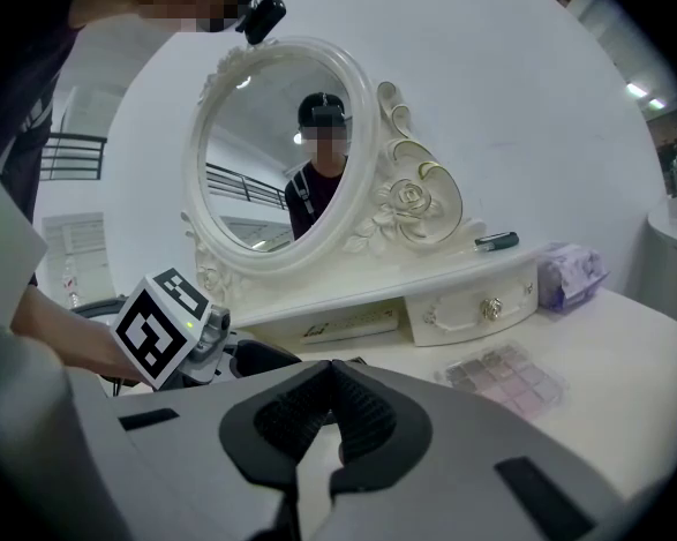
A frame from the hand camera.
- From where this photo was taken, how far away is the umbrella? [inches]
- Not in the image.
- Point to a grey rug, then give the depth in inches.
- No grey rug in view.
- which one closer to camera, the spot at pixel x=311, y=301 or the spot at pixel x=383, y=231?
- The spot at pixel x=311, y=301.
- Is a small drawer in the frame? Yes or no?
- Yes.
